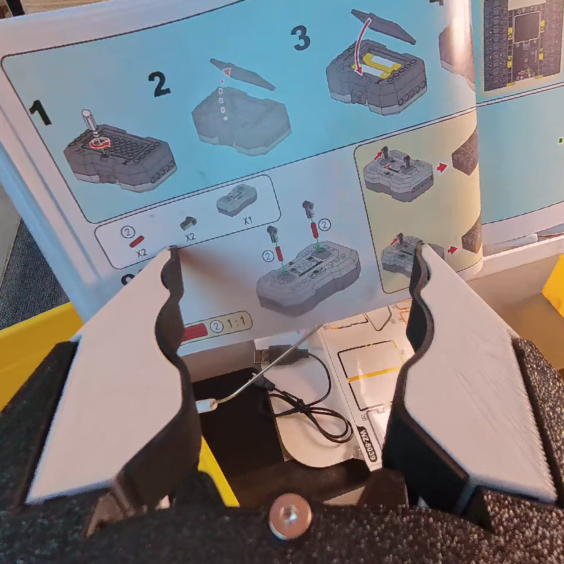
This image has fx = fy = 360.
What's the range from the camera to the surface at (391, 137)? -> 5.3 in
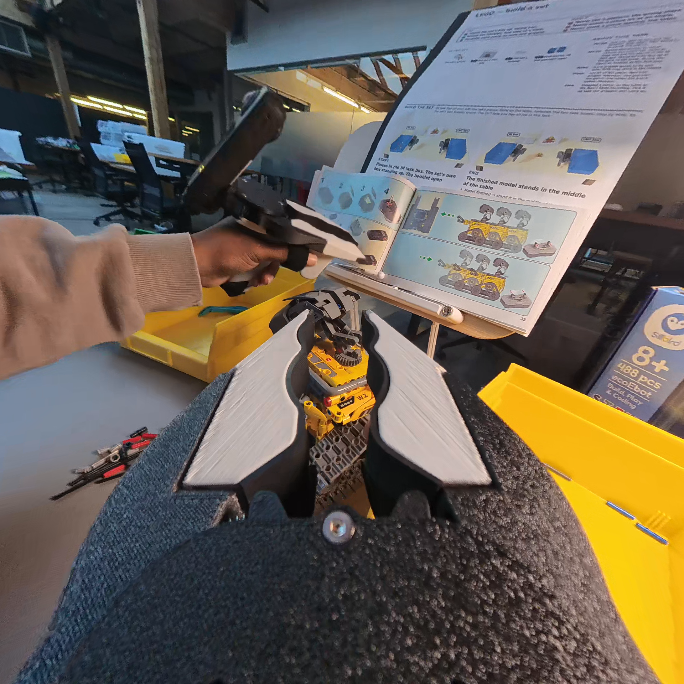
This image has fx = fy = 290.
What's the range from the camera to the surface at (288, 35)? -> 156.6 in
